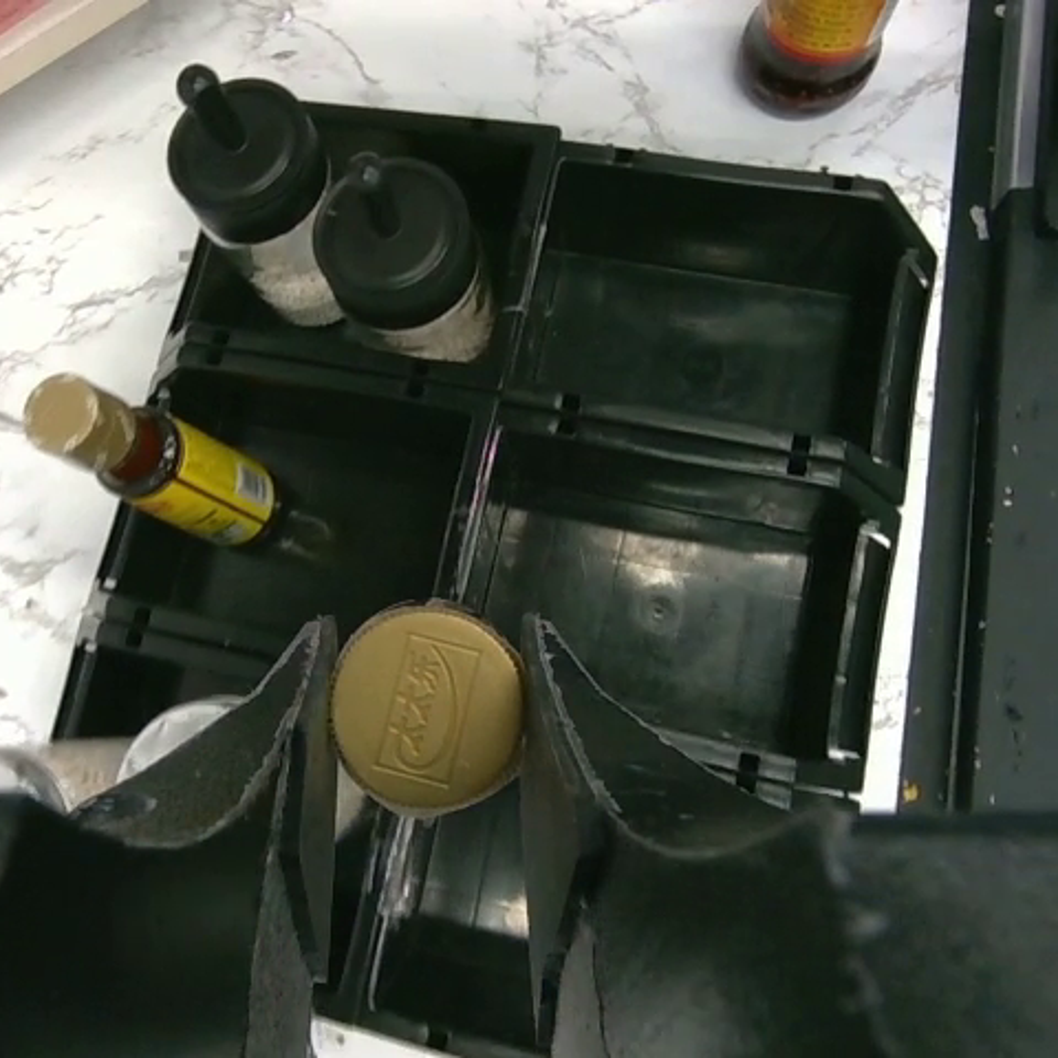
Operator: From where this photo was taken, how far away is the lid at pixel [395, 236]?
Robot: Roughly 12.8in
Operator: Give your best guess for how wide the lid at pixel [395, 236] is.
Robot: Roughly 2.4in
